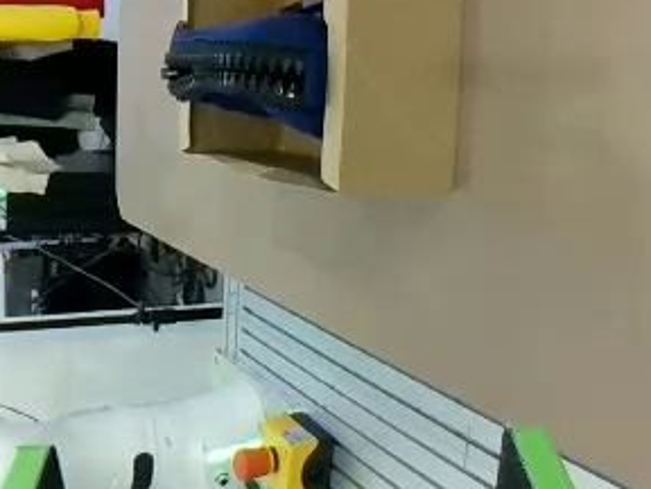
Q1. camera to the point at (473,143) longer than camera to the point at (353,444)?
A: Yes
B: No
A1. B: No

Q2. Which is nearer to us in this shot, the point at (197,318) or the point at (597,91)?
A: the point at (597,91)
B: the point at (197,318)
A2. A: the point at (597,91)

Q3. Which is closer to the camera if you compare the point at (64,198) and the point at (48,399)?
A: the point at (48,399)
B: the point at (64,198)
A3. A: the point at (48,399)

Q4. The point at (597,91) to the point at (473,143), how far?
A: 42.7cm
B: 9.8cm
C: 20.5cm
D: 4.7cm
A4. B: 9.8cm

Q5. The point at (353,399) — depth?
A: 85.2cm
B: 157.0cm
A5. A: 85.2cm

